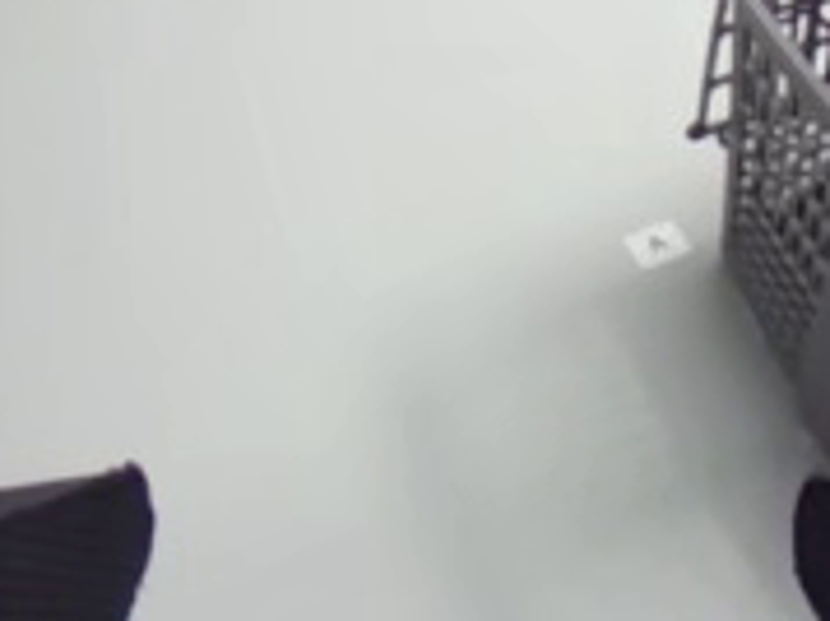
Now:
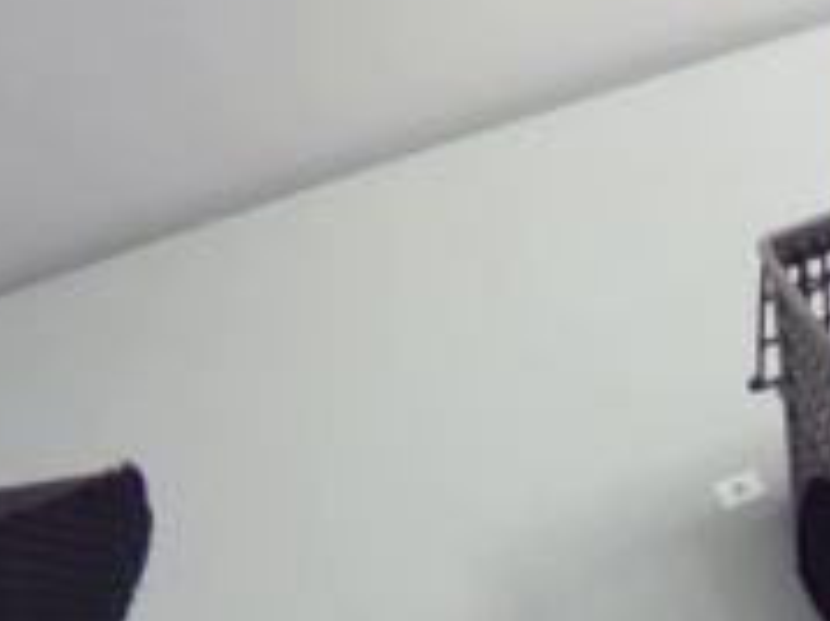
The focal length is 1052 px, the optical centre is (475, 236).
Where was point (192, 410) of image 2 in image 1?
[18, 162]
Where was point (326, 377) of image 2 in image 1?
[153, 109]
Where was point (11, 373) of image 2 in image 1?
out of view
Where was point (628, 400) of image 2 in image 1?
[518, 132]
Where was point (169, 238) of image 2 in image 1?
out of view
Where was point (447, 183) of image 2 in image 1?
out of view
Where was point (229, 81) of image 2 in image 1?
out of view
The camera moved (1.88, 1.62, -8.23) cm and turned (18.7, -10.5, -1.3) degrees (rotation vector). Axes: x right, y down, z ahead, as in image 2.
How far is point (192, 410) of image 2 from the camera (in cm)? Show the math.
In image 1: (18, 162)
Lens distortion: too large to triangulate
Depth by eye ~ 51.9 cm
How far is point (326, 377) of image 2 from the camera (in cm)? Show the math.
In image 1: (153, 109)
Lens distortion: too large to triangulate
Depth by eye ~ 52.0 cm
